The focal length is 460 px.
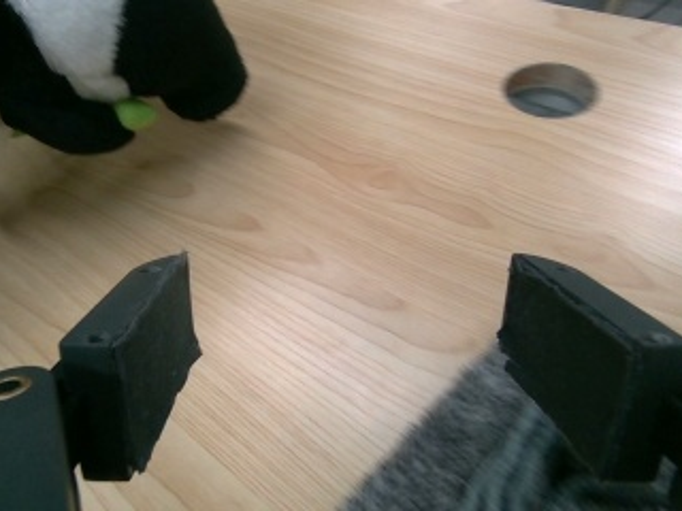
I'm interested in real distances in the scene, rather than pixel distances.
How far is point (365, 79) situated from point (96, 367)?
0.874 ft

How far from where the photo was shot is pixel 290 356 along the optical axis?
0.193 meters

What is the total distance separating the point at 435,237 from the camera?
0.221 metres

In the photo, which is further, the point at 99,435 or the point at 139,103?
the point at 139,103

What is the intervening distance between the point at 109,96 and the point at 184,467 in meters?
0.173

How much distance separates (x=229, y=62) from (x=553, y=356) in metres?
0.223

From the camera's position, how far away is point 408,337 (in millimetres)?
194

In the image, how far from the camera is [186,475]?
17.0 cm

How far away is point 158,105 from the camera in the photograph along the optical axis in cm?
30.4

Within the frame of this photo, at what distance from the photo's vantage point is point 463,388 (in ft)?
0.587

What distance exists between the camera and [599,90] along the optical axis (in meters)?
0.265

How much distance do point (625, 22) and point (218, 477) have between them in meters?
0.341

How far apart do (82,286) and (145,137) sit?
11.0 cm

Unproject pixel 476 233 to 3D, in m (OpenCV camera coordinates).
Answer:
(0.062, -0.010, 0.219)

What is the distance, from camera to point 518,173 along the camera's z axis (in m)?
0.237

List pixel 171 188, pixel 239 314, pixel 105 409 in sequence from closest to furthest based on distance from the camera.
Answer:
pixel 105 409 → pixel 239 314 → pixel 171 188

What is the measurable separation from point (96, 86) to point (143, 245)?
0.080m

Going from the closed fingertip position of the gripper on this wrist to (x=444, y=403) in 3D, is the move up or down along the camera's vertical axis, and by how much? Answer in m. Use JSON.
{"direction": "down", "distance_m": 0.047}

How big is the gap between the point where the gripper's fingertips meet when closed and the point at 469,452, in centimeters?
9.0

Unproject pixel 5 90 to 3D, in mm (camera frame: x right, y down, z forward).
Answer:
(-152, -75, 198)

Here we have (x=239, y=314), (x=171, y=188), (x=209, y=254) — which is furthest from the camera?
(x=171, y=188)

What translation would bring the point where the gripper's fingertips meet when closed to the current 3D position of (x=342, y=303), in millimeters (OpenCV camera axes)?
(-1, 13, 93)

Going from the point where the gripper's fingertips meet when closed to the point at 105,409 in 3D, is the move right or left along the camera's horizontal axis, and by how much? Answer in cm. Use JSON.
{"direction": "left", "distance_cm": 3.7}

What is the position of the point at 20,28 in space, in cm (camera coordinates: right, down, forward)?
(-13.6, -9.7, 18.6)

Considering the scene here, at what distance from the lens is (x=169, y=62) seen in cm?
21.7

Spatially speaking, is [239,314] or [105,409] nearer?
[105,409]

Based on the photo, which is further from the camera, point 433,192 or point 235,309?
point 433,192
